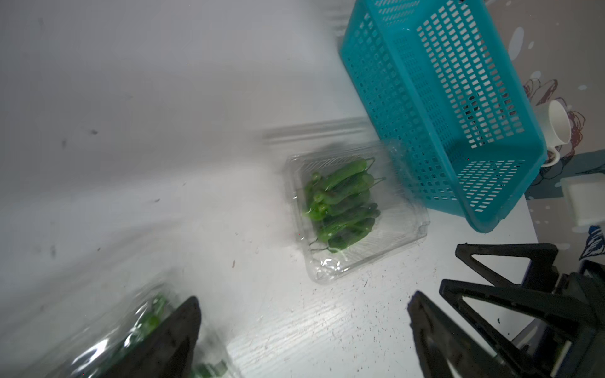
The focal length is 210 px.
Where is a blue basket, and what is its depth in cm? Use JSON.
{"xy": [425, 55], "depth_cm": 42.2}
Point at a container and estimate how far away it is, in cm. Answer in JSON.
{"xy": [324, 162], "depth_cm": 31.1}
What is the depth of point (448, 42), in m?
0.392
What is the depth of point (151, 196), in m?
0.224
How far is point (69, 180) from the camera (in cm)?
20.1
